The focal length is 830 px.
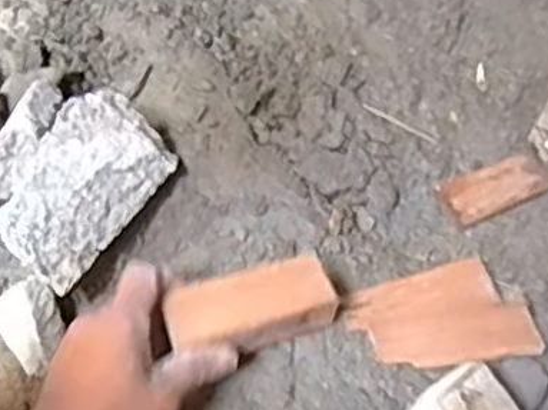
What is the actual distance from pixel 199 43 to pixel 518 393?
0.38 m

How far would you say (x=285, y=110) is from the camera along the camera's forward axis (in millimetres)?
714

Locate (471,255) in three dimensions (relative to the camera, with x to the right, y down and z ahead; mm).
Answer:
(146, 36, 650)

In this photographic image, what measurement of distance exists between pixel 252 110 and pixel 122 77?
0.399ft

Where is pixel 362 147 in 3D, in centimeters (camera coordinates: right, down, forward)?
(7.1, -4.7, 68.9)

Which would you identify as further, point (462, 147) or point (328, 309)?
point (462, 147)

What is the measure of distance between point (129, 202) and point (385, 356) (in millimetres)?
219

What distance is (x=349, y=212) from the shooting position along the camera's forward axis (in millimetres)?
670

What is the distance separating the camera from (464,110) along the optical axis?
0.72 metres

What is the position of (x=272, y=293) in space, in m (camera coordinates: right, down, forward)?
(-0.002, 0.060, 0.575)

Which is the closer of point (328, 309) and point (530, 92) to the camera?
point (328, 309)

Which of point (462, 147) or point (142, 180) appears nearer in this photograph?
point (142, 180)

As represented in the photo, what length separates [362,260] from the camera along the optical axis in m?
0.65

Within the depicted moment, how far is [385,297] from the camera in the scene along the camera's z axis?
62.6 centimetres

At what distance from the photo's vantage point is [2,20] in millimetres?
762

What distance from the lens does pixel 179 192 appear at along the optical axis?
2.185 feet

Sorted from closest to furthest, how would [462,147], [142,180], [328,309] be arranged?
[328,309] → [142,180] → [462,147]

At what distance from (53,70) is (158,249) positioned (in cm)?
19.1

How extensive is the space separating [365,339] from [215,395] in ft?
0.37

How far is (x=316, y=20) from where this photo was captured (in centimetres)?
76.4

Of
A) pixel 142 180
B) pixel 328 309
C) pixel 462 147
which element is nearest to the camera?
pixel 328 309

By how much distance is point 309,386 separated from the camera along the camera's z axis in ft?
1.97

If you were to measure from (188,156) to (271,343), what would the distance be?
16.8 centimetres
